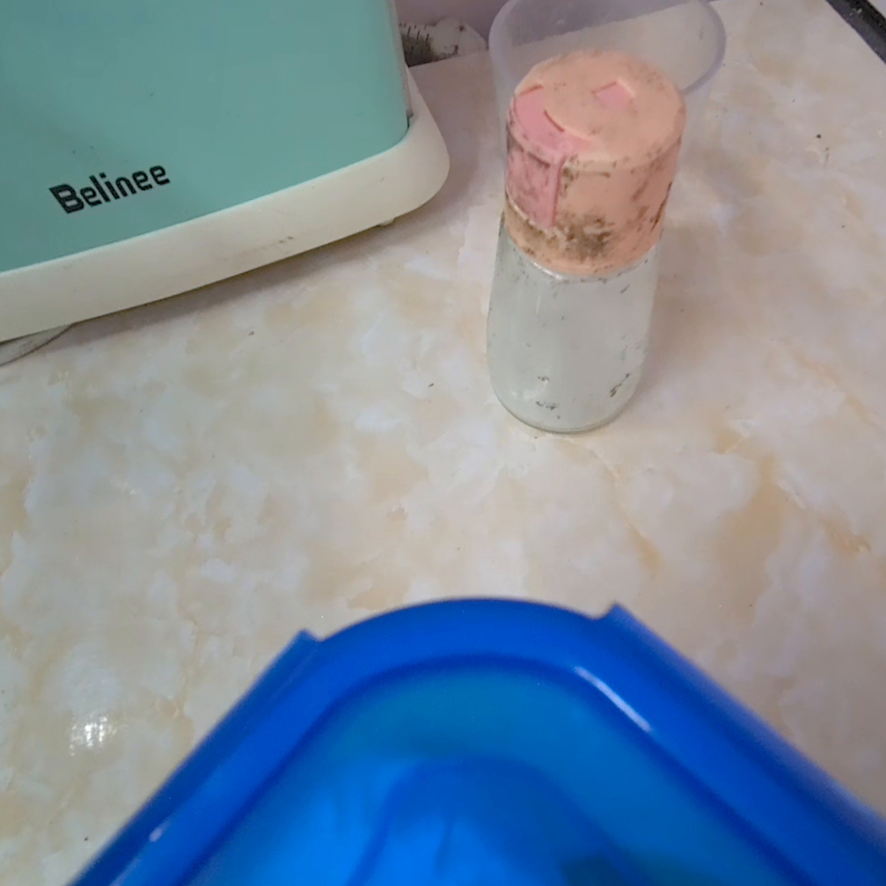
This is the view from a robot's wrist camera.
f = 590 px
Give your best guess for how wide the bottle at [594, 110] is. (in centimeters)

4.8 cm

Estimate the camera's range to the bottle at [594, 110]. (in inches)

6.1 in

